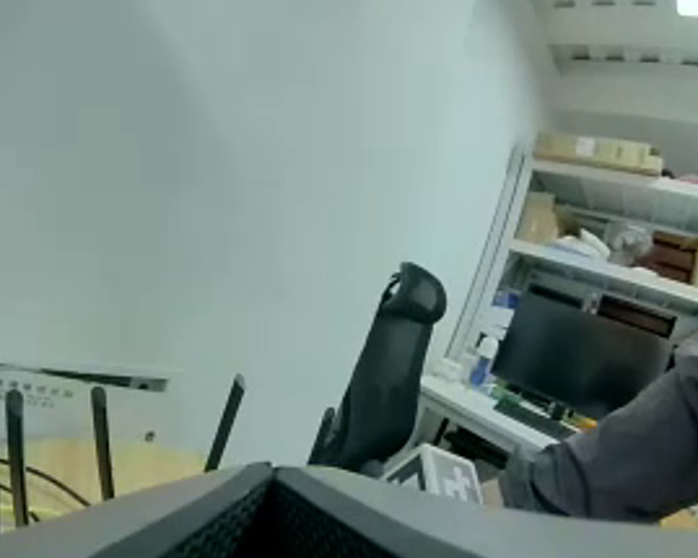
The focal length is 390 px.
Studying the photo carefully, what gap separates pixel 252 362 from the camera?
2.368 ft

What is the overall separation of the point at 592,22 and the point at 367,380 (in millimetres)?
2414

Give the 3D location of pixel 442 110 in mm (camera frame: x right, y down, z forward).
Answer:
(246, -426, 955)

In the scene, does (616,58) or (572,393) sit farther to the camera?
(616,58)

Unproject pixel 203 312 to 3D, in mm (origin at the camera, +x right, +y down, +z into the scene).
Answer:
(-236, 57, 608)

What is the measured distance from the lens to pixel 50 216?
1.292 feet

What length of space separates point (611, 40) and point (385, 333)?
2240mm

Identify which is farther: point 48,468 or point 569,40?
point 569,40

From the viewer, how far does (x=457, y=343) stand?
1.983m

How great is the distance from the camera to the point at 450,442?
1761 mm

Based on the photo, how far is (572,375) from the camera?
4.888ft

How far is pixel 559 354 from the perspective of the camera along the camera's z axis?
1.528 meters

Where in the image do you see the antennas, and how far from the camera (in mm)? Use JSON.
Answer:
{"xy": [14, 452], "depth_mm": 167}

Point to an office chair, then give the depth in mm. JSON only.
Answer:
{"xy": [387, 359], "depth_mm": 1237}

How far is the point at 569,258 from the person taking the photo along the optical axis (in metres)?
1.812

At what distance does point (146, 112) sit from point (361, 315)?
0.653 meters

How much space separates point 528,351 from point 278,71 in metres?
1.472

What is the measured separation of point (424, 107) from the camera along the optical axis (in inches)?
35.15

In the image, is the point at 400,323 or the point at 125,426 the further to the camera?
the point at 400,323
